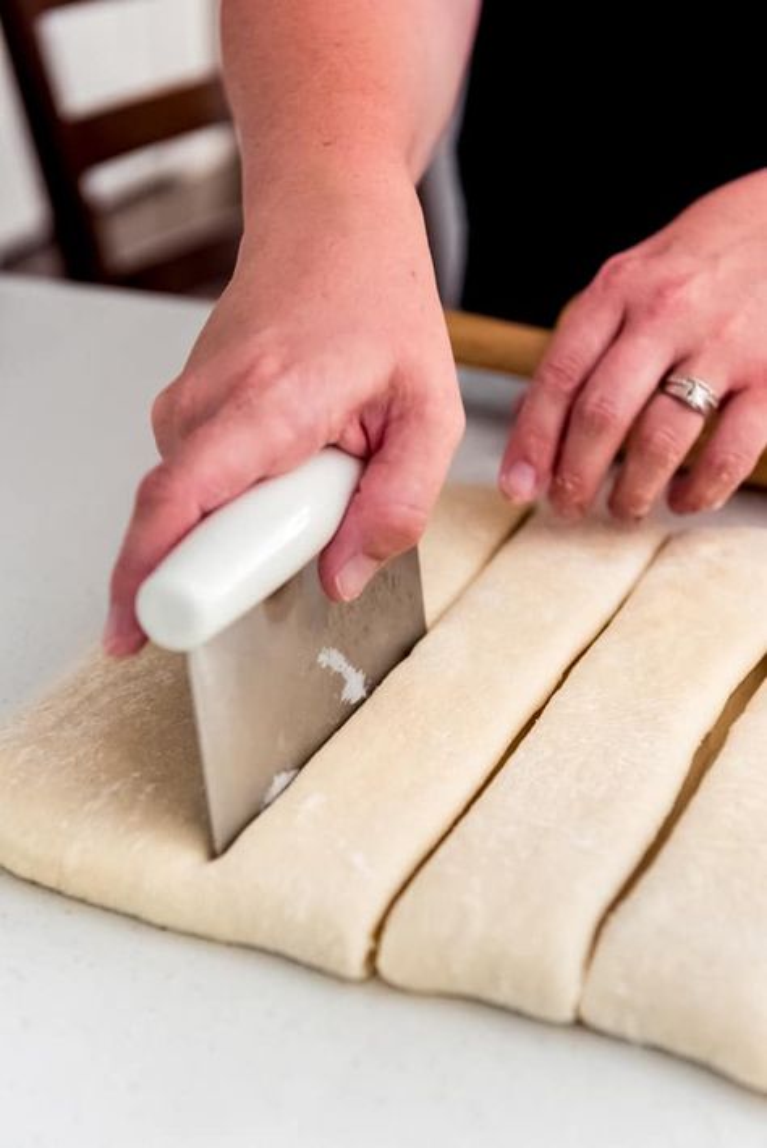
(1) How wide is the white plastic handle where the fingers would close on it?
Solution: 28 millimeters
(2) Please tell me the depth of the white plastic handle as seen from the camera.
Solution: 670 millimeters
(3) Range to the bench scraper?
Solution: 711 millimeters
